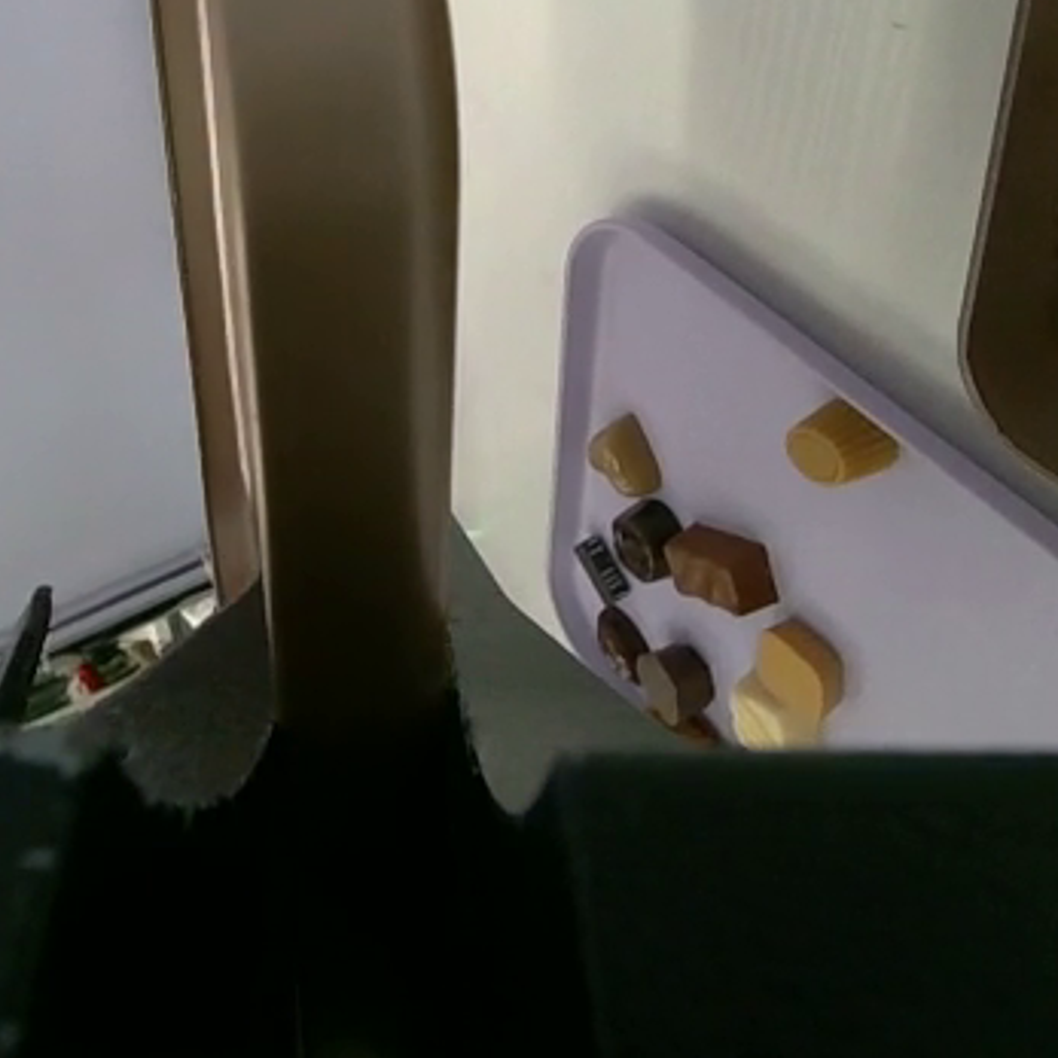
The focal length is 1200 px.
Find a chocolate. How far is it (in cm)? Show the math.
Position in the image: (718, 565)
Endpoints: (669, 546), (776, 592)
Span in the image = sqrt((776 - 669)**2 + (592 - 546)**2) = 116 px
Real span ~ 3.6 cm
Distance from the camera = focal length * real span / span in the image = 1200 * 3.6 / 116 = 37.2 cm
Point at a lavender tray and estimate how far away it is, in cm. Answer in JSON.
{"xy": [983, 632], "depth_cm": 29.5}
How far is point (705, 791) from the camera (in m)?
0.034
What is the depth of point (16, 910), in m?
0.033
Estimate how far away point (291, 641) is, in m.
0.079
